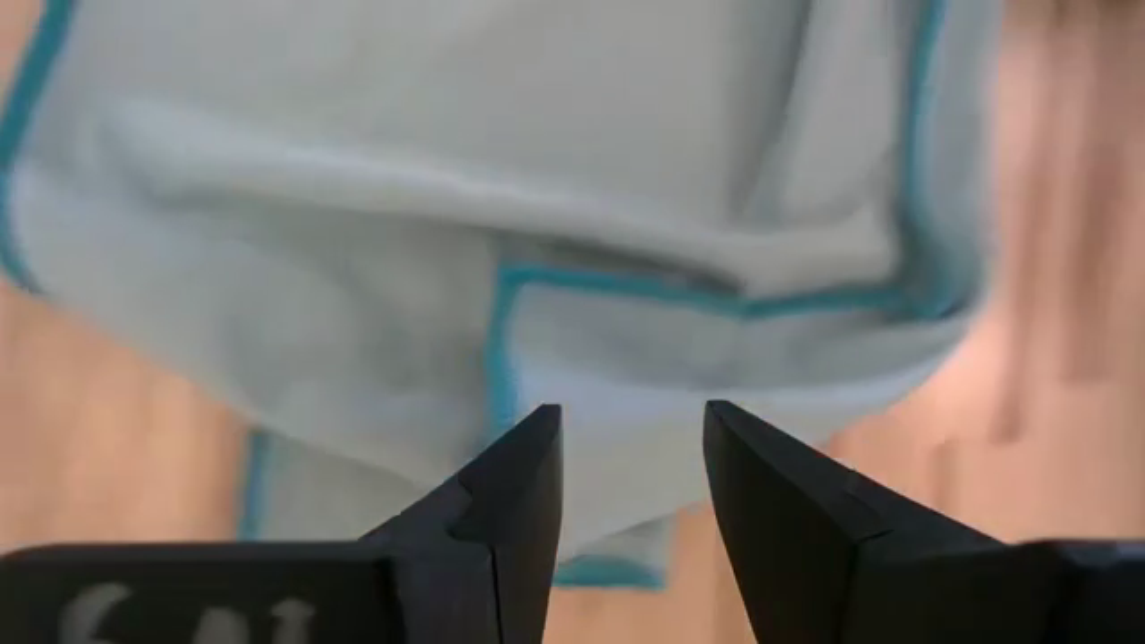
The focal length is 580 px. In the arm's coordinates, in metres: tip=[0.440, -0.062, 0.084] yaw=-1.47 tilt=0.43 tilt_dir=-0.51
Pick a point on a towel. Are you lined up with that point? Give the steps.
Towel: at (432, 215)
Going straight down, the gripper lands at: (547, 386)
Error right in the image ≈ -0.036 m
Error up in the image ≈ 0.053 m
Image right, in the arm's axes = (cos(yaw), sin(yaw)) = (cos(-1.47), sin(-1.47)) = (0.101, -0.995)
Image up, in the arm's axes = (-sin(yaw), cos(yaw)) = (0.995, 0.101)
Move = error right × image right + error up × image up = -0.036 × (0.101, -0.995) + 0.053 × (0.995, 0.101) = (0.049, 0.041) m
New position = tip + move = (0.440, -0.062) + (0.049, 0.041) = (0.489, -0.021) m
Distance to move = √(0.049² + 0.041²) = 0.064 m
Lined up (within 0.02 m)? 0.064 ≥ 0.02, so no
